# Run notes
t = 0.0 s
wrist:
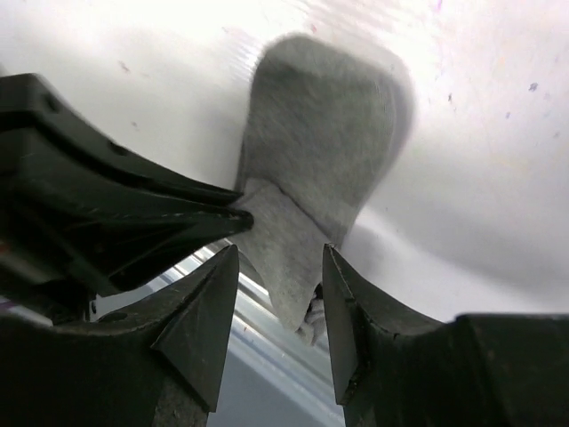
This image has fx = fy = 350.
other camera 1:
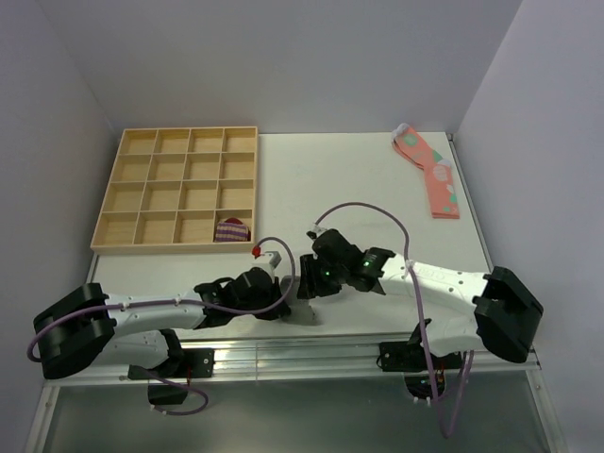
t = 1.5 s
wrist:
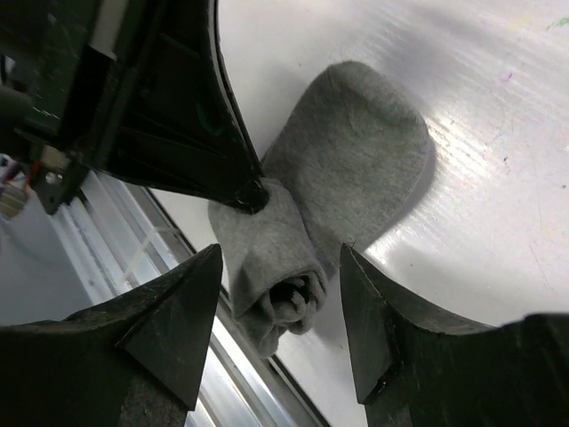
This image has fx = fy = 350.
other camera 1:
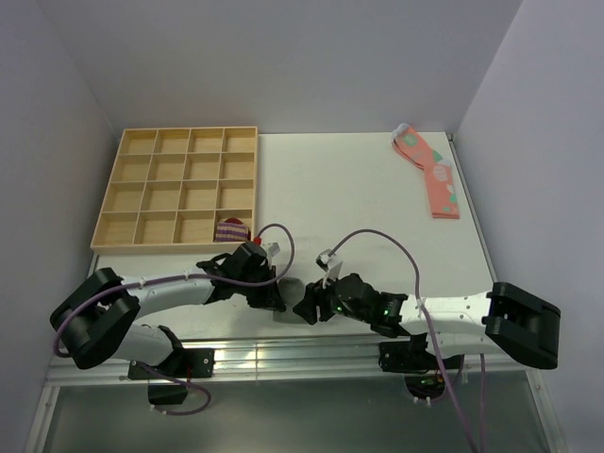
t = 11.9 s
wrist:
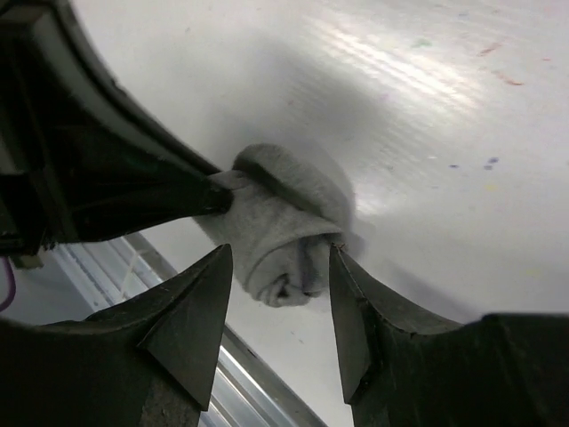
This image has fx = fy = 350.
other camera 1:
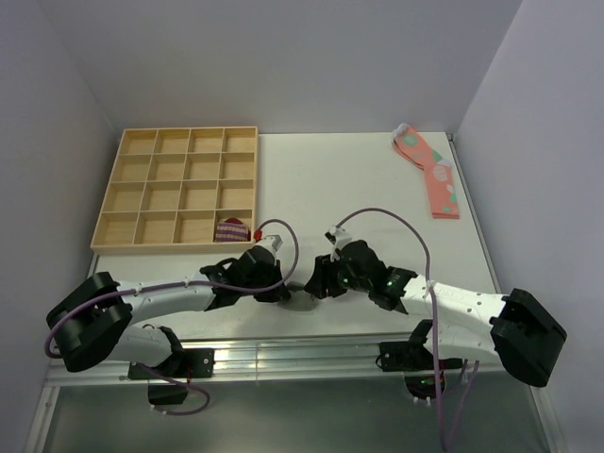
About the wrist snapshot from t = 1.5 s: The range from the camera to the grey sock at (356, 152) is 178 millimetres.
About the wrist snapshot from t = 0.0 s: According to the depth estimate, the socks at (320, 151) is 194 millimetres from the camera.
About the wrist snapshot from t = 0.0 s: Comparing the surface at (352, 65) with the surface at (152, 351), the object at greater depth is the surface at (352, 65).
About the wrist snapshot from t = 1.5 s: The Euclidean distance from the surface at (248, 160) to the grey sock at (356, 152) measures 55 millimetres.
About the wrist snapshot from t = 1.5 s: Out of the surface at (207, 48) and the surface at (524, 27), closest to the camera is the surface at (207, 48).
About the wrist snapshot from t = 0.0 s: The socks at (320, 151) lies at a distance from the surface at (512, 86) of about 93 millimetres.
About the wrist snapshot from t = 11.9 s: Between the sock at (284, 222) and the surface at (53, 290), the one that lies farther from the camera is the surface at (53, 290).
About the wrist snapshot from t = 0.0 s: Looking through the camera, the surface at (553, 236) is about 155 millimetres away.
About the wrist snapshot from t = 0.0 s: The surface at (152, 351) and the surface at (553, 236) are 171 millimetres apart.
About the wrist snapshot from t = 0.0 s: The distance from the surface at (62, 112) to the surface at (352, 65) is 127 millimetres.
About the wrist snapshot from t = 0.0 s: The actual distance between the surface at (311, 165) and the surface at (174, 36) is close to 119 millimetres.
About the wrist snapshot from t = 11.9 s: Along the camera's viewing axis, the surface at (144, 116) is 169 millimetres out.
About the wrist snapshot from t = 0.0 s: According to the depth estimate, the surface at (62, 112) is 133 millimetres from the camera.
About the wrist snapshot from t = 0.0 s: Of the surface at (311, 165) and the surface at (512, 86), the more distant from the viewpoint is the surface at (311, 165).
